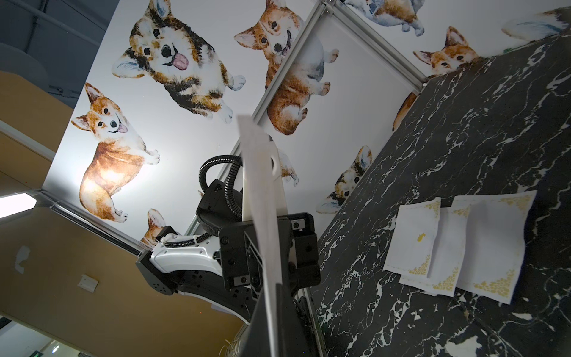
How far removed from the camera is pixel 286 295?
0.076 m

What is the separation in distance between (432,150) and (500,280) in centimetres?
29.8

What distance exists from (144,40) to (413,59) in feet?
2.848

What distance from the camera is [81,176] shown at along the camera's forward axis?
724 mm

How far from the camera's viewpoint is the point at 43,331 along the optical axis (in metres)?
0.867

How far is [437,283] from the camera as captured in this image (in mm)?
299

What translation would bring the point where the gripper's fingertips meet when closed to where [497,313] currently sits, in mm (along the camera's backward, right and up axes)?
(-144, 265, -97)

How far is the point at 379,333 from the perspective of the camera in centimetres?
35.3

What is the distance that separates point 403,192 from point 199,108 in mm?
667

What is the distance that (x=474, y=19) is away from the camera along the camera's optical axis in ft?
1.414

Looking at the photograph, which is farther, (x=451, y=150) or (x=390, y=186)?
(x=390, y=186)

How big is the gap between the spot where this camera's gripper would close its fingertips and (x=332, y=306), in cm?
47.8

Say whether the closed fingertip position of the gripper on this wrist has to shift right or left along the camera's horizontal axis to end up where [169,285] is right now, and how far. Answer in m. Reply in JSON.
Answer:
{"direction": "left", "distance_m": 0.227}

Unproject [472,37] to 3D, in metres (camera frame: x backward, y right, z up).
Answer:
(-0.466, 0.458, 0.312)

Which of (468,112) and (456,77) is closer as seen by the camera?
(468,112)

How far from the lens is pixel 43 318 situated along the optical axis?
33.61 inches

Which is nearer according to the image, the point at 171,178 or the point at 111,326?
the point at 171,178

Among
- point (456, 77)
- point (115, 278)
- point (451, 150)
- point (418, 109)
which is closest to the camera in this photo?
point (451, 150)

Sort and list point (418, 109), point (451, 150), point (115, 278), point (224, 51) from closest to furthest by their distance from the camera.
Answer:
point (451, 150), point (418, 109), point (224, 51), point (115, 278)

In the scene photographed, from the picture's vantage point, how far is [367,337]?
0.366m

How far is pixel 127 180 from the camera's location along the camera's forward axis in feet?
2.403

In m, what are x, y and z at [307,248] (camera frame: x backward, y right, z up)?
(-0.208, 0.032, -0.065)

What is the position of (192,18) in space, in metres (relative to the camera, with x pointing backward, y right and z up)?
(-0.645, -0.273, 0.492)

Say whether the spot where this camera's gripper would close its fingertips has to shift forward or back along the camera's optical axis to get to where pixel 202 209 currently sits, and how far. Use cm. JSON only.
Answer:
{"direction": "forward", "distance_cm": 15.8}

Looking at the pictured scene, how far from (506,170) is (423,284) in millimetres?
211

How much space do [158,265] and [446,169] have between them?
1.978 ft

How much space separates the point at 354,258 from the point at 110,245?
3.077ft
